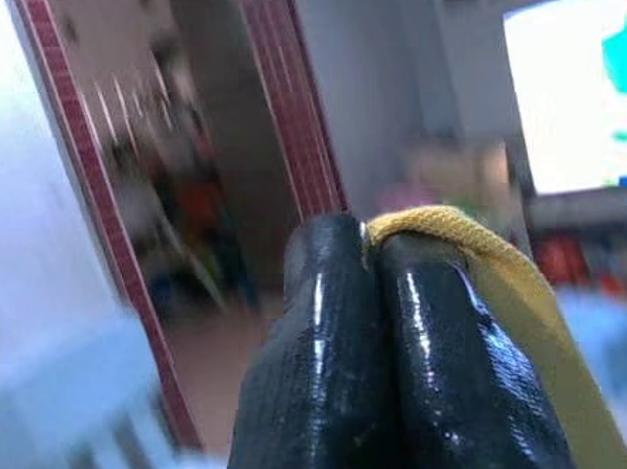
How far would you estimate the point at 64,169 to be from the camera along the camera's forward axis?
113.2 cm

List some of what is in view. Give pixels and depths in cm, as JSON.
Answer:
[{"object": "yellow garment", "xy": [500, 275], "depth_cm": 9.9}]

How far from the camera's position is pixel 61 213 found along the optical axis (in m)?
1.115

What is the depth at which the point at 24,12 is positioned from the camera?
1.116 metres

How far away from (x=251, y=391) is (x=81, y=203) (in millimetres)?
1179

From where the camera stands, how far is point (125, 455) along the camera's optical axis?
1096 mm

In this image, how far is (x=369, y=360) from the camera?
0.064m

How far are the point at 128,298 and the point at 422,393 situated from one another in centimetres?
120.9

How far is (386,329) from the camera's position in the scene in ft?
0.234

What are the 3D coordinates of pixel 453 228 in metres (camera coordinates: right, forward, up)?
(0.023, 0.095, 0.001)

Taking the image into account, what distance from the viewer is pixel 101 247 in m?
1.171

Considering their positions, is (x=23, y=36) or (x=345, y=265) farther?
(x=23, y=36)

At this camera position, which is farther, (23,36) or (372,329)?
(23,36)

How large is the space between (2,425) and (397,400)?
1.058m

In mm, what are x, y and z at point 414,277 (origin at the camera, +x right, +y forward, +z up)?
(13, 77, -6)

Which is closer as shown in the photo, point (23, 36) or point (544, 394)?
point (544, 394)

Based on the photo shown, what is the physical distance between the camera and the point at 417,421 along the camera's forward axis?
0.201ft

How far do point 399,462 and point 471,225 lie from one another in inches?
1.80
